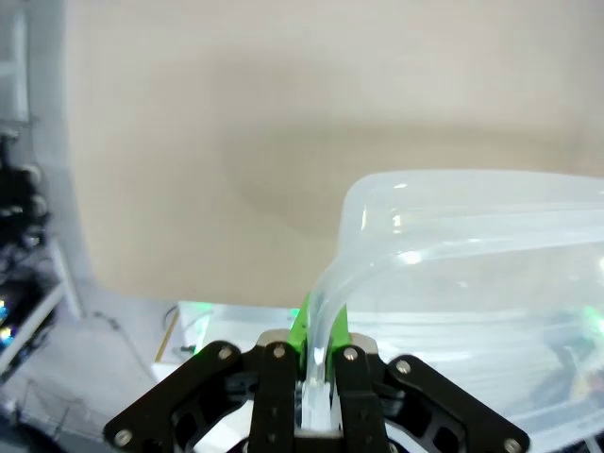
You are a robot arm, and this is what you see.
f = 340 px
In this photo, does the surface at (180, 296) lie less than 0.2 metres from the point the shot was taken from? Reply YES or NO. NO.
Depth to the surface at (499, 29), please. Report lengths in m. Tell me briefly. 0.230 metres from the camera.
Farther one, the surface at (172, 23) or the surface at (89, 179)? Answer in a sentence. I think the surface at (89, 179).
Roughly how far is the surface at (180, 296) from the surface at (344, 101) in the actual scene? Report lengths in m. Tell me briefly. About 0.268 metres.
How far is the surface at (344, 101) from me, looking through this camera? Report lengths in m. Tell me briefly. 0.269 metres from the camera.
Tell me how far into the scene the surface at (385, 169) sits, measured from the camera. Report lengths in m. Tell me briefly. About 0.296 metres from the camera.
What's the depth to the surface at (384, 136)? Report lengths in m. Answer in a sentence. It's roughly 0.282 metres from the lens.
